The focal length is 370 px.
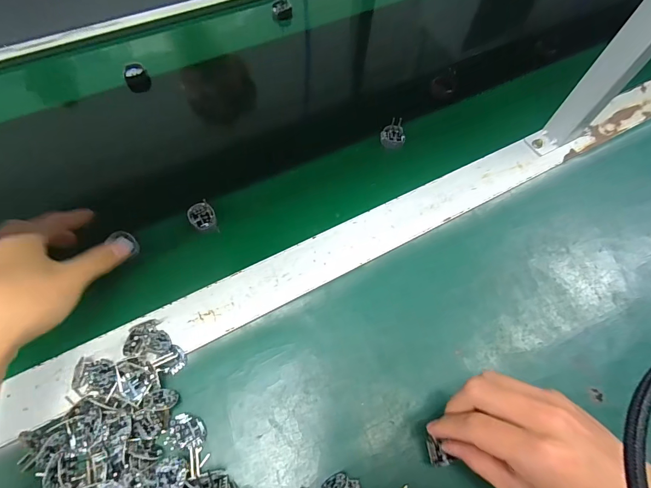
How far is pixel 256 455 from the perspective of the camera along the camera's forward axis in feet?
0.960

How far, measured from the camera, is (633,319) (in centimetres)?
35.4

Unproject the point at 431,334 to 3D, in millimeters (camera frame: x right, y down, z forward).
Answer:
(96, 83, 339)

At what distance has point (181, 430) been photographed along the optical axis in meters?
0.294

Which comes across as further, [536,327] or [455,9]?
[455,9]

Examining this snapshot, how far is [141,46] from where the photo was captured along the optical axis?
34.15 inches

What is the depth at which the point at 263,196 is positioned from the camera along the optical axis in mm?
416

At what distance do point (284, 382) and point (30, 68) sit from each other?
664 millimetres

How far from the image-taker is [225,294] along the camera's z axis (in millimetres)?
348

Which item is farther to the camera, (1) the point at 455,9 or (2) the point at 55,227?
(1) the point at 455,9

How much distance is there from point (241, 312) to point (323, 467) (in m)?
0.145

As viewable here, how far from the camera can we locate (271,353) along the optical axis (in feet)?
1.073

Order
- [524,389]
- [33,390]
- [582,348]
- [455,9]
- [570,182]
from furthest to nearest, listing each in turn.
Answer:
[455,9] → [570,182] → [582,348] → [33,390] → [524,389]

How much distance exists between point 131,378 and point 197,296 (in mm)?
84

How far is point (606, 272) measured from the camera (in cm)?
37.3

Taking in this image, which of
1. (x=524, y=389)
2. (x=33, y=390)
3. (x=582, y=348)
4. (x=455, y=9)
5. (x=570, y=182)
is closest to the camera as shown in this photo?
(x=524, y=389)

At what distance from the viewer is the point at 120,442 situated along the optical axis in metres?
0.270

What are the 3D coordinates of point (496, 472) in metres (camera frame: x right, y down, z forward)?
(0.111, 0.149, 0.242)

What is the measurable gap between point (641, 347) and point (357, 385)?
0.268 meters

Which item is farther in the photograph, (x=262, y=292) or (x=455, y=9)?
(x=455, y=9)

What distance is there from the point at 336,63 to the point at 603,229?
0.641 m

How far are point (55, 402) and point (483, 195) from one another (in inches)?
17.66

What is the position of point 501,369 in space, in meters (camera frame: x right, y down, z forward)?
(0.154, 0.110, 0.327)
